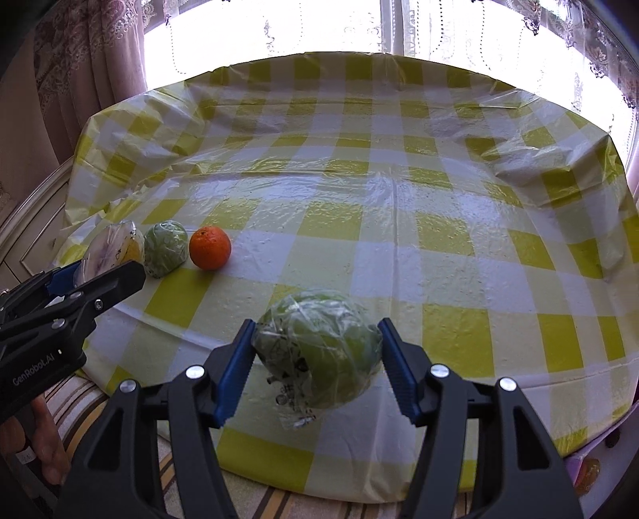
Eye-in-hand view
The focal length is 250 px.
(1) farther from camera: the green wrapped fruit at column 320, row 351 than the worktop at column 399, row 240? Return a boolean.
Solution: false
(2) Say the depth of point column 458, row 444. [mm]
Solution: About 42 mm.
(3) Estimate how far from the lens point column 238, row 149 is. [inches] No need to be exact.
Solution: It's about 16 in away.
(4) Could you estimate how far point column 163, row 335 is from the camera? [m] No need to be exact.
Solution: That's 0.16 m.
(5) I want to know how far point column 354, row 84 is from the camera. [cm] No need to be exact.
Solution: 42 cm, roughly.
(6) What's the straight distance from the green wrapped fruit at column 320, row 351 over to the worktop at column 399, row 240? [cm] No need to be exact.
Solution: About 15 cm apart.
